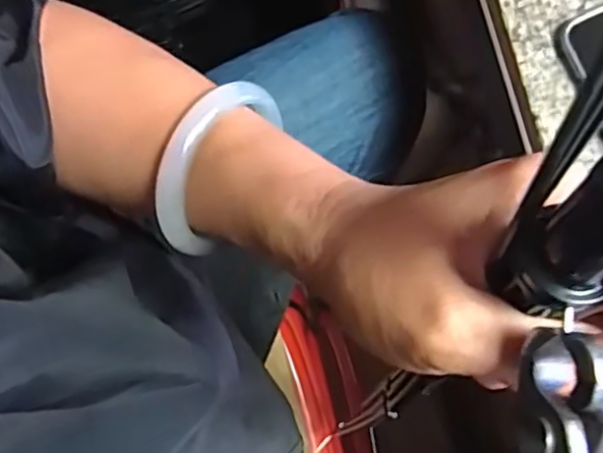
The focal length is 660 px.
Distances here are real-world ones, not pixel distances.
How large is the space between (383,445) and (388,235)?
2.993ft

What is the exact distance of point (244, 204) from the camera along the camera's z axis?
221 mm

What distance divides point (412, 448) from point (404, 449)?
13mm

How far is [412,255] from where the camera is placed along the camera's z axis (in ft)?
0.57

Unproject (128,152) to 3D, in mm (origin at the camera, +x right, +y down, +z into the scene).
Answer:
(-62, -27, 251)

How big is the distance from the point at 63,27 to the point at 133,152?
6.3 centimetres

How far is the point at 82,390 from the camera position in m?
0.23

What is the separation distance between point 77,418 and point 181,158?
0.09m

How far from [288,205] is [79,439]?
0.344ft

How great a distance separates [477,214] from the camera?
0.559ft

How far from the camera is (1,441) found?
0.20 meters

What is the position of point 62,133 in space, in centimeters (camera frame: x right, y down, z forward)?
(-8.8, -3.4, 25.6)

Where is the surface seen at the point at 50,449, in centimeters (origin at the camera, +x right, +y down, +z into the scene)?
(-7.8, 7.0, 22.0)

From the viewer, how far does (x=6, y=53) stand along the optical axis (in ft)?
0.86

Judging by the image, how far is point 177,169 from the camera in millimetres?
244

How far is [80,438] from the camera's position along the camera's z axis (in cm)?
23.0

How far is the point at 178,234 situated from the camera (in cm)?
26.1
